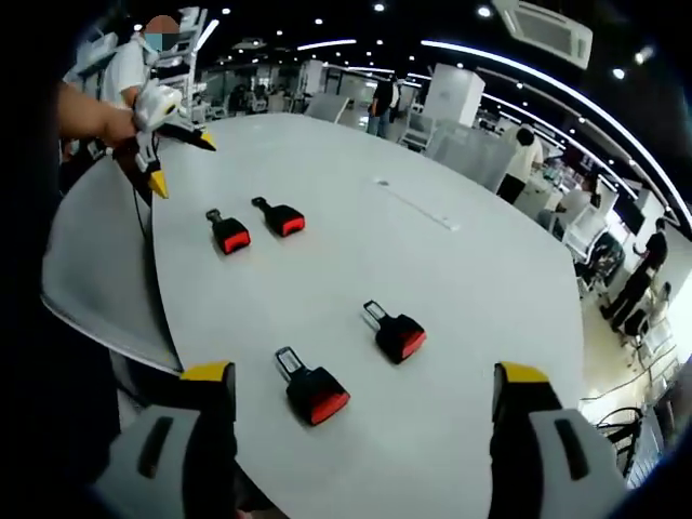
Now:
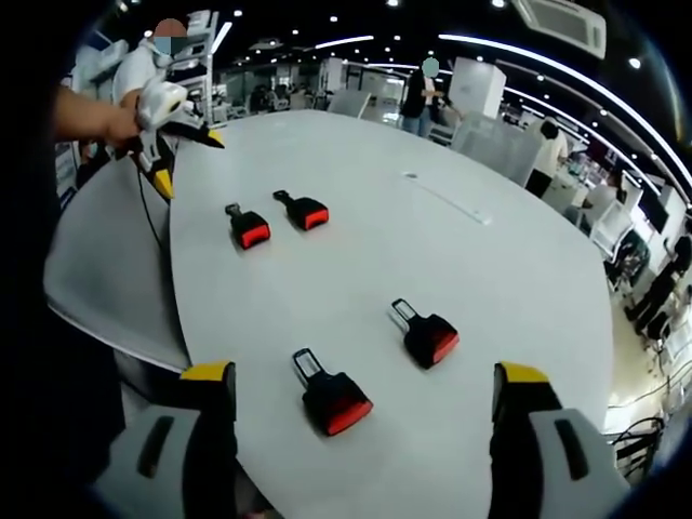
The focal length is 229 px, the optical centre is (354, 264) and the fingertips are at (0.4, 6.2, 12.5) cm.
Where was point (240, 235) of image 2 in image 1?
[222, 240]
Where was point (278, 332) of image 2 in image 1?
[258, 333]
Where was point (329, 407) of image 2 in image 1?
[310, 399]
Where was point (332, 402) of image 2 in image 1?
[313, 394]
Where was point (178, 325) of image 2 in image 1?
[166, 326]
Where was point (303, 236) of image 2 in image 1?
[280, 242]
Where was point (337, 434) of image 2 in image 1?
[319, 423]
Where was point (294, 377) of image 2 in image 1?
[277, 373]
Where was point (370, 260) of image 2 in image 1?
[343, 264]
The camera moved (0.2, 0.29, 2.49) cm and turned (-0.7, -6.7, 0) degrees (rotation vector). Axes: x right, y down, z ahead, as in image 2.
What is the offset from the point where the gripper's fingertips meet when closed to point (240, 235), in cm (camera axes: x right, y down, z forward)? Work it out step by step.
Same point in image 1: (222, 240)
Lens distortion: too large to triangulate
Estimated depth ≈ 30.4 cm
Right of the camera ≈ -16.7 cm
Down from the camera ≈ -4.3 cm
Offset = (right, down, depth) − fingertips = (-16.7, -4.3, 30.4) − (0.4, 6.2, 12.5) = (-17.1, -10.5, 17.9) cm
Between the fingers? no
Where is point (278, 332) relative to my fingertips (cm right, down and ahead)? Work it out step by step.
Same point in image 1: (258, 333)
Lens distortion: too large to triangulate
Estimated depth ≈ 23.4 cm
Right of the camera ≈ -8.4 cm
Down from the camera ≈ 7.5 cm
Offset = (right, down, depth) − fingertips = (-8.4, 7.5, 23.4) − (0.4, 6.2, 12.5) = (-8.8, 1.3, 10.9) cm
Between the fingers? no
